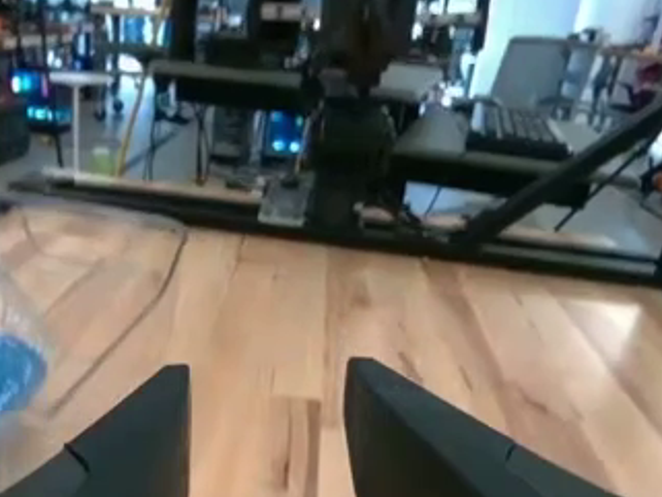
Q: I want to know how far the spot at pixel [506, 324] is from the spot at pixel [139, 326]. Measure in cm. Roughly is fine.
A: 31 cm
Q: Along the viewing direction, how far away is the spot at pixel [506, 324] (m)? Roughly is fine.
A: 0.60 m
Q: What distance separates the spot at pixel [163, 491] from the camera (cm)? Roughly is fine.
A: 7 cm
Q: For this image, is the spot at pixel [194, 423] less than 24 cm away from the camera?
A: no
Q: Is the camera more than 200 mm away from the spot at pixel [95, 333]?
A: yes
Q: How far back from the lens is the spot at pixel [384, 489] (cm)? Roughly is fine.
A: 9 cm
